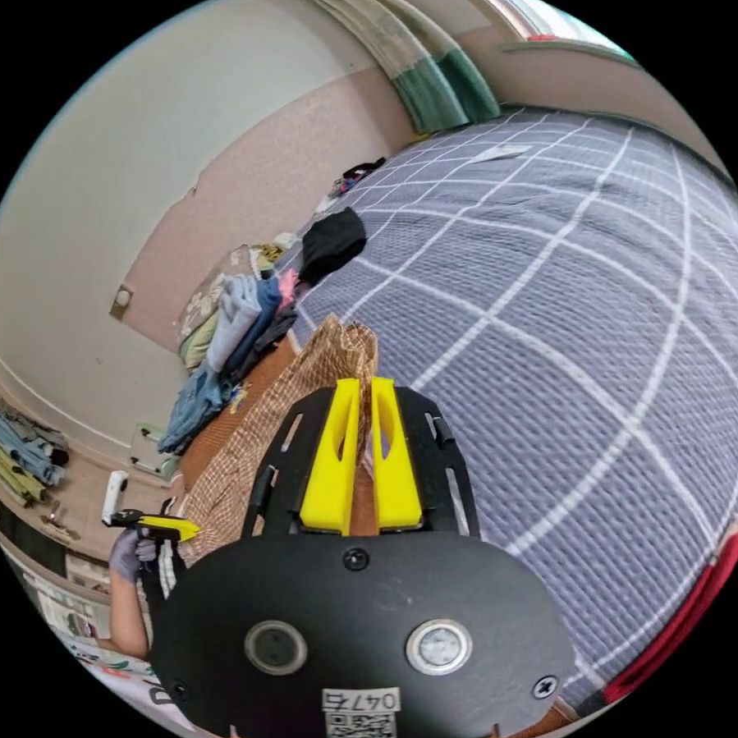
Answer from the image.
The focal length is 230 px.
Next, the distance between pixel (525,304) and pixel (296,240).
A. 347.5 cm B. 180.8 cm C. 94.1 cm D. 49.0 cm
C.
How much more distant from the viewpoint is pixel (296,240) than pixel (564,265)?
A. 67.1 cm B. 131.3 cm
A.
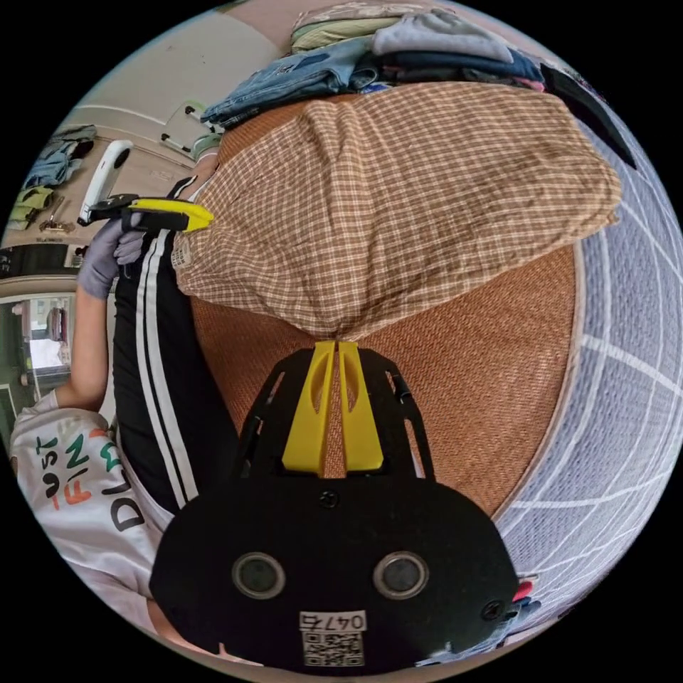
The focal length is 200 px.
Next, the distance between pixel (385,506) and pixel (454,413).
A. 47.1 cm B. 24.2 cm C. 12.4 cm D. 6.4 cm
C.
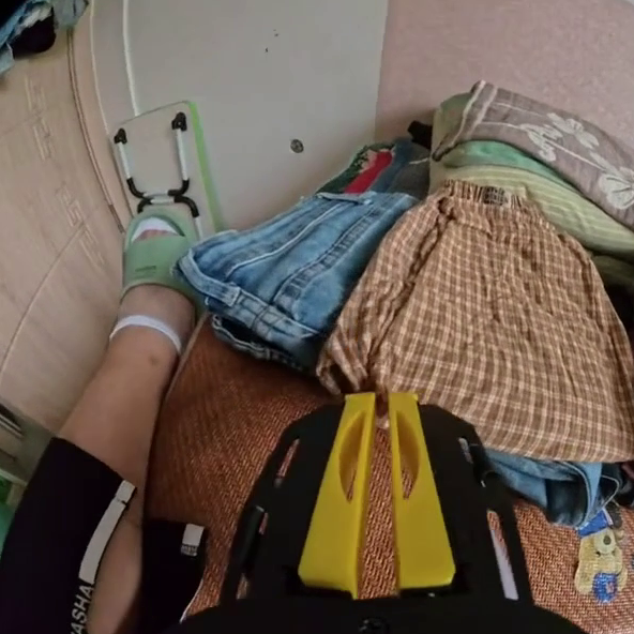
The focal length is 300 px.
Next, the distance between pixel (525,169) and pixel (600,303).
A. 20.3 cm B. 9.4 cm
A.
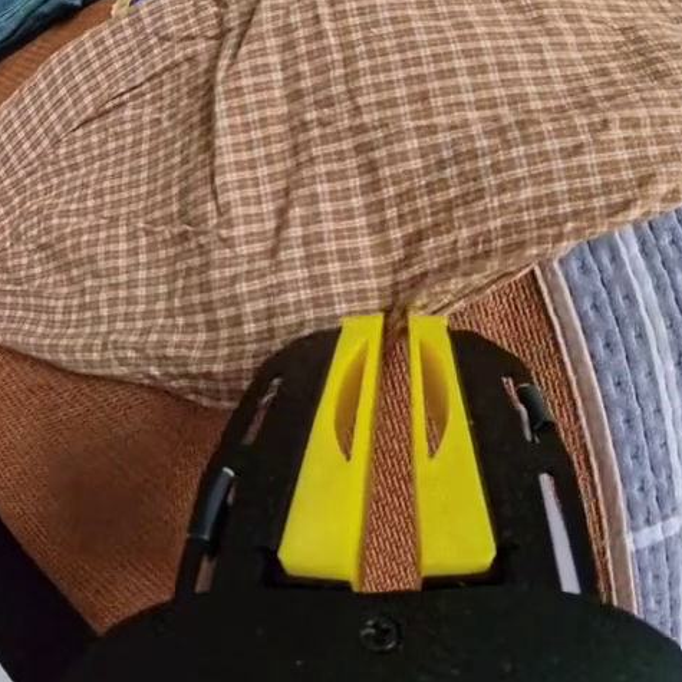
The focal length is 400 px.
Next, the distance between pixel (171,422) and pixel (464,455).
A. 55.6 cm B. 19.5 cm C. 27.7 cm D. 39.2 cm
B.
